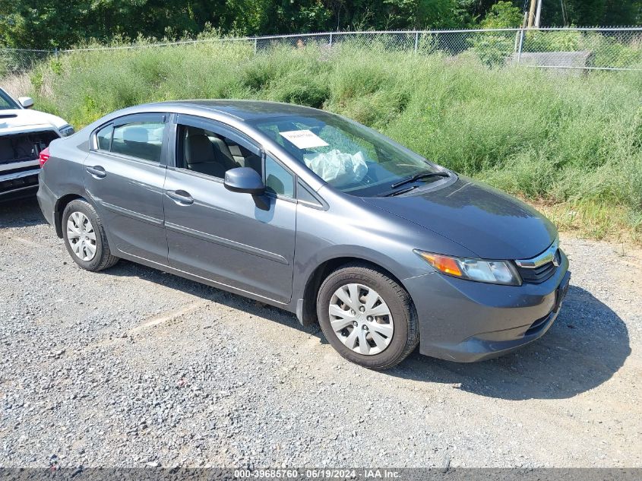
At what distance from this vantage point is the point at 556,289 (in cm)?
390

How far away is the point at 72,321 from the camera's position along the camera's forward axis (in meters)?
4.61

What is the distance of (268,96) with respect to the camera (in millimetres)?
11758

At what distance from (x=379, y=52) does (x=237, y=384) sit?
32.7 feet

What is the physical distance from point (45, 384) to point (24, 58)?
743 inches

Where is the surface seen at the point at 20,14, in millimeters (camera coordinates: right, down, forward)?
(-12664, -9498, 24516)

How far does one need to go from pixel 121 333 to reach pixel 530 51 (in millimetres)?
11159

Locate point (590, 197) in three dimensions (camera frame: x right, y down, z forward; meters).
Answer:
(3.28, -0.53, 7.09)

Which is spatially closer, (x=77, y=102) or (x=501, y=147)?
(x=501, y=147)

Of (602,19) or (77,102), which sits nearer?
(77,102)

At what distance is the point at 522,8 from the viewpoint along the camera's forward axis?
3809cm

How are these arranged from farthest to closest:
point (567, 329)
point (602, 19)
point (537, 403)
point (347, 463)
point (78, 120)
1. point (602, 19)
2. point (78, 120)
3. point (567, 329)
4. point (537, 403)
5. point (347, 463)

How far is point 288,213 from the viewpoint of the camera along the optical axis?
4.08m

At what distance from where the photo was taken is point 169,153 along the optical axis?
4.76m

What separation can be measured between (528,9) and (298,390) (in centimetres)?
3866

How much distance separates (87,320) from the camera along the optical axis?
4.62 meters

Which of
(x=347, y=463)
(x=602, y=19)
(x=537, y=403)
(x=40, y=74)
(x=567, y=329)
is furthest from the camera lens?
(x=602, y=19)

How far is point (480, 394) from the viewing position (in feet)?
12.2

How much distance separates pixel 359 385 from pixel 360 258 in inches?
32.4

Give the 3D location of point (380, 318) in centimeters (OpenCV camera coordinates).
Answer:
(38, 50, 378)

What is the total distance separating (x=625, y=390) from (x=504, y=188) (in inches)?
167

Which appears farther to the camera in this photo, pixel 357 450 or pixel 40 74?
pixel 40 74

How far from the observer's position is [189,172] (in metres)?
4.64
